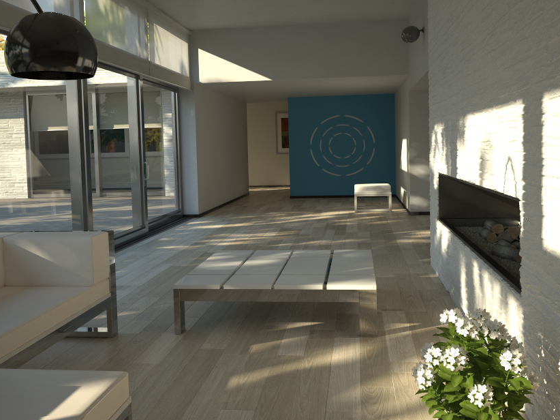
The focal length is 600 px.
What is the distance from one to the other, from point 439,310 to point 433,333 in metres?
0.51

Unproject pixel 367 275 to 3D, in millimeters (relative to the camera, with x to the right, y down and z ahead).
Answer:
(548, 410, 3804)

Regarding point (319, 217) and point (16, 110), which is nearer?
point (16, 110)

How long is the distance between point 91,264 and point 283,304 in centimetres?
149

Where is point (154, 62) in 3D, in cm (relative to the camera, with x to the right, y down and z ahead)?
(-168, -197, 799)

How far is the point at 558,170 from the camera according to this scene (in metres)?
2.01

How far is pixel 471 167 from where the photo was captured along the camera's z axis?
3.57m

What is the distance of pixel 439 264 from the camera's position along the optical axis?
5.01 meters

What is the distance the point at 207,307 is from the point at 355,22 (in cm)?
642

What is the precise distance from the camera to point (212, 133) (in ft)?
35.9

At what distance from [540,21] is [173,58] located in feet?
24.0

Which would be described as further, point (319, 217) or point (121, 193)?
point (319, 217)

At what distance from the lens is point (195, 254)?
21.3 ft

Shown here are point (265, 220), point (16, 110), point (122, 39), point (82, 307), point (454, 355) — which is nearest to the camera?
point (454, 355)

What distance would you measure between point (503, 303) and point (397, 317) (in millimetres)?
1193

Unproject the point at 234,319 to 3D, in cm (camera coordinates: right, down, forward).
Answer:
(-30, 72, 401)

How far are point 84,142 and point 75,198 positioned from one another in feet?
1.90

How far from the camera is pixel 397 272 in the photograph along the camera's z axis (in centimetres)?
533

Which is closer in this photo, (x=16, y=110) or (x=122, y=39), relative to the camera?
(x=16, y=110)

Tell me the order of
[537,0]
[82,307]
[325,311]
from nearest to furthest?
[537,0] < [82,307] < [325,311]

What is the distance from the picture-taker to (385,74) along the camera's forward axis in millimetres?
9366

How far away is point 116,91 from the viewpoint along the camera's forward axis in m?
7.13

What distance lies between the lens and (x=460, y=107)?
3839 mm
